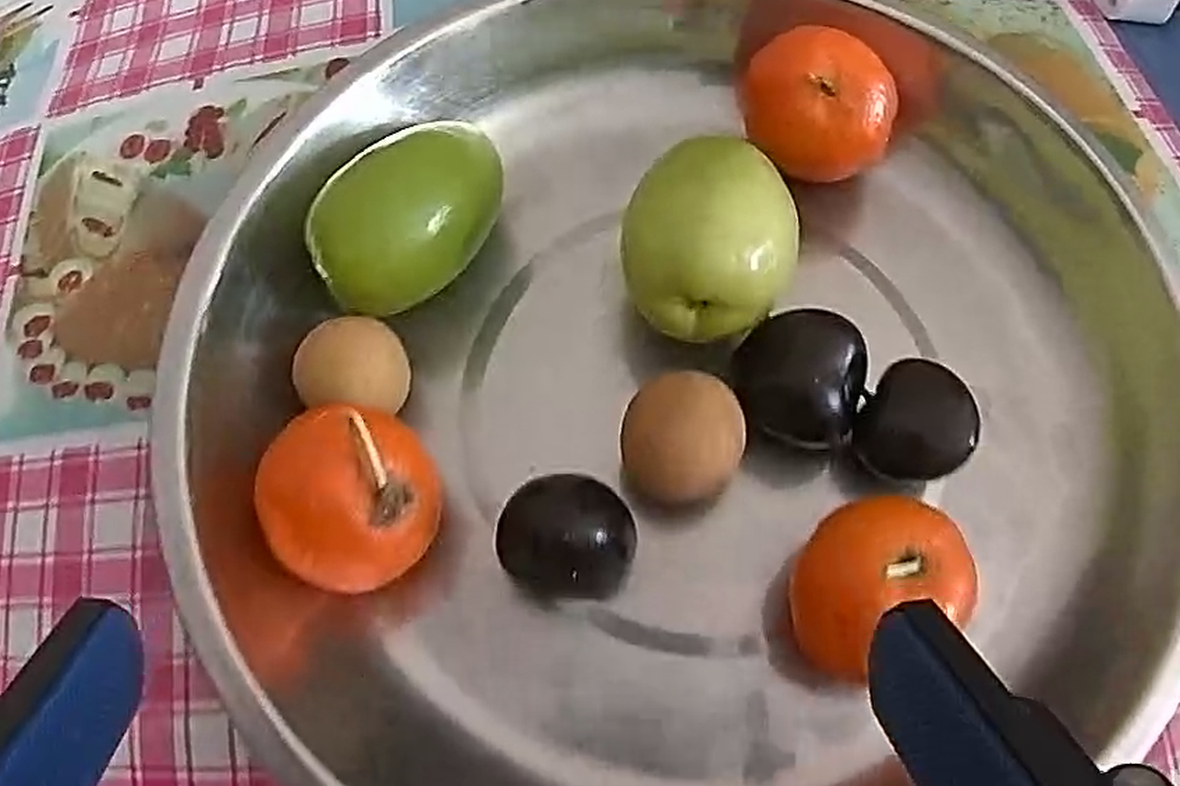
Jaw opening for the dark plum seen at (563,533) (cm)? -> 2.7 cm wide.
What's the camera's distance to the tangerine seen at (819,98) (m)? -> Looks like 0.186 m.
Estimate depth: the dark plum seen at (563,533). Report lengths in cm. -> Depth: 15.8 cm.
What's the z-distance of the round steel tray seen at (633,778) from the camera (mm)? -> Depth: 154 mm.
